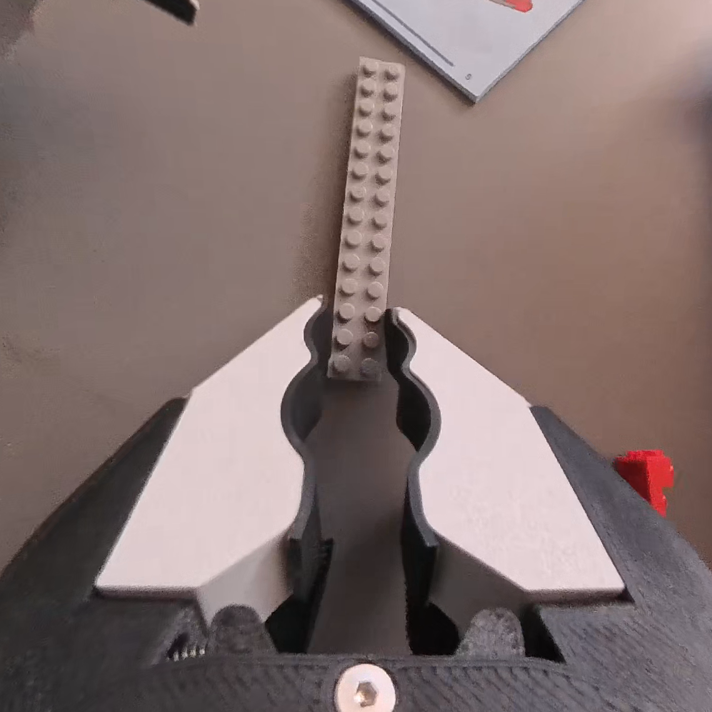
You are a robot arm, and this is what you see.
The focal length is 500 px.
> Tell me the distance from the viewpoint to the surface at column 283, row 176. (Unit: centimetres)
16.9 cm
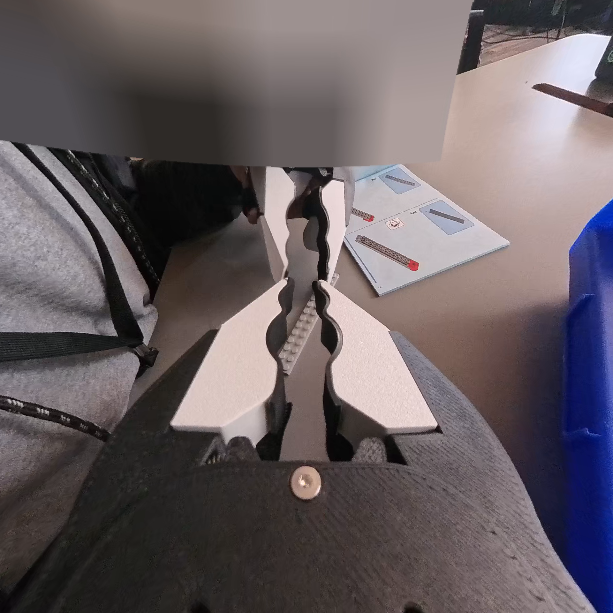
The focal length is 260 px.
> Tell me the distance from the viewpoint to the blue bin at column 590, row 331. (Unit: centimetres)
13.0 cm
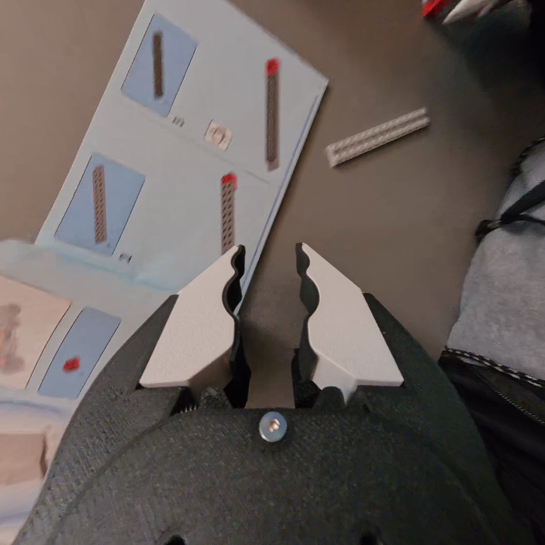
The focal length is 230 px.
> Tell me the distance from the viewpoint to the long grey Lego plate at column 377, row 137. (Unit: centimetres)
20.4 cm
